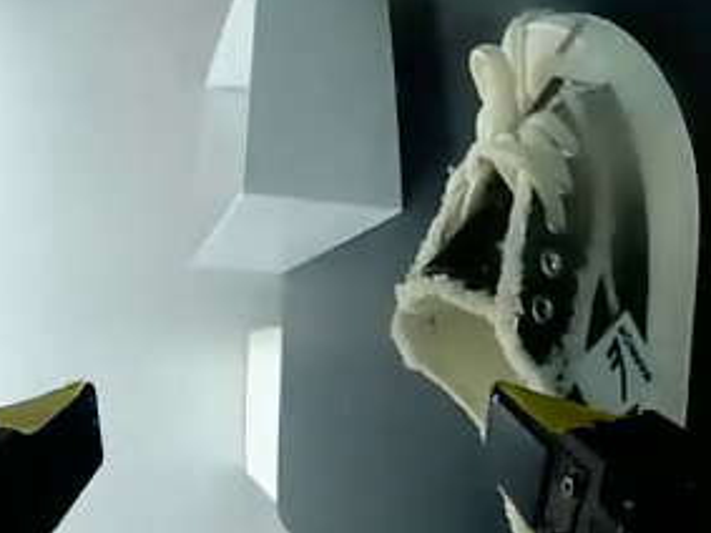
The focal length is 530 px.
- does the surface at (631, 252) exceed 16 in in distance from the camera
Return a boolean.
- False
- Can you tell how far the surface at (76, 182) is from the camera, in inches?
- About 56.8 in
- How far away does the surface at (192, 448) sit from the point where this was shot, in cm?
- About 152.6 cm
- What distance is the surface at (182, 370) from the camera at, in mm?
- About 1535 mm
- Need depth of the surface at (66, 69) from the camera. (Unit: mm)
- About 1438 mm
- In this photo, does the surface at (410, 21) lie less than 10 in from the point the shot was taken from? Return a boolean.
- False
